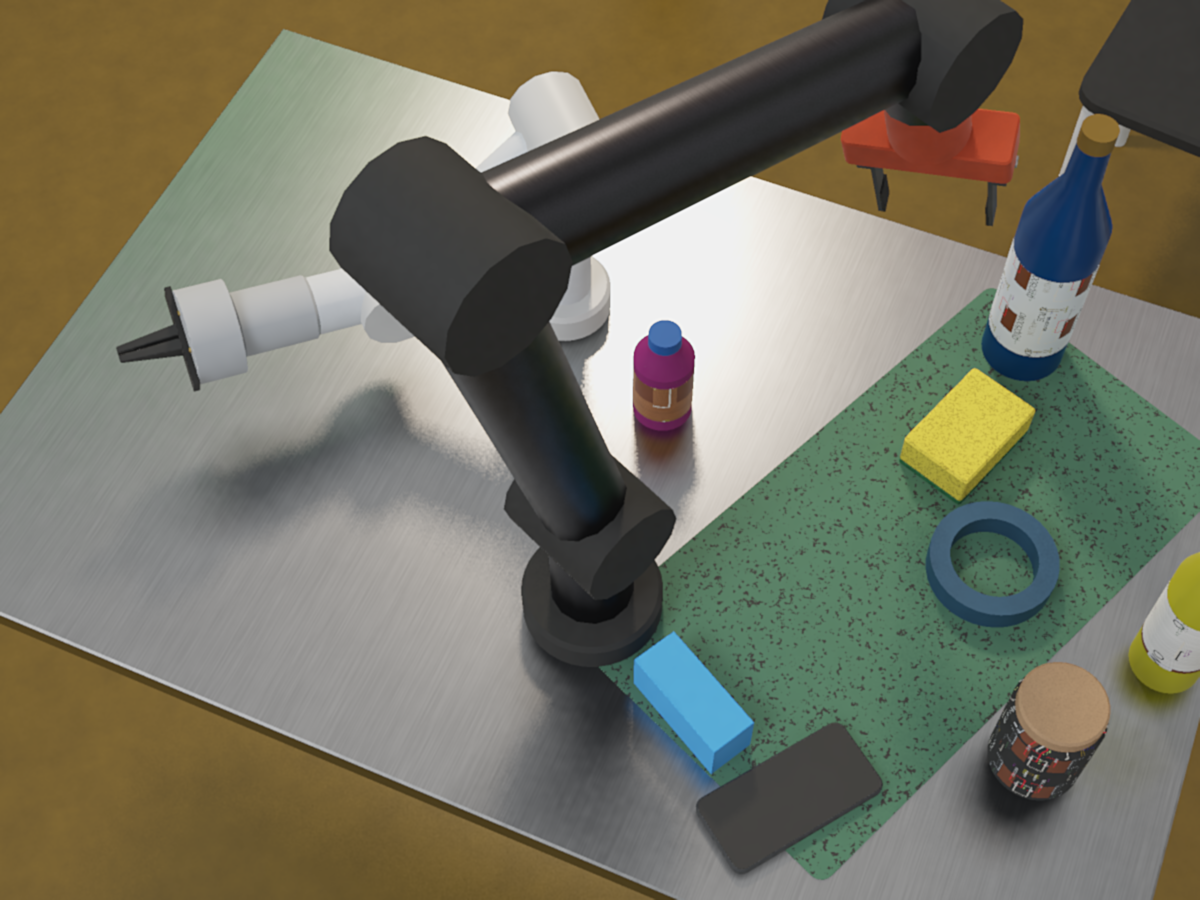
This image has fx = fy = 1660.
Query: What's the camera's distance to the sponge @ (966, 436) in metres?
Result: Its depth is about 1.47 m.
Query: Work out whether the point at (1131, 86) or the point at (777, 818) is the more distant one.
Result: The point at (1131, 86) is the farther one.
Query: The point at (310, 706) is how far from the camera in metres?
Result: It's 1.38 m away.
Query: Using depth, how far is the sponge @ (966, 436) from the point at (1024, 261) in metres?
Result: It's about 0.16 m.
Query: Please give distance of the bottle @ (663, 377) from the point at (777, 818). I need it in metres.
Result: Around 0.39 m, point to point.
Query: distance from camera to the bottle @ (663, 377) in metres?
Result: 1.46 m.
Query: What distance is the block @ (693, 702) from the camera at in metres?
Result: It's 1.33 m away.
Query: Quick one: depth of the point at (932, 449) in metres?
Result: 1.46 m from the camera.
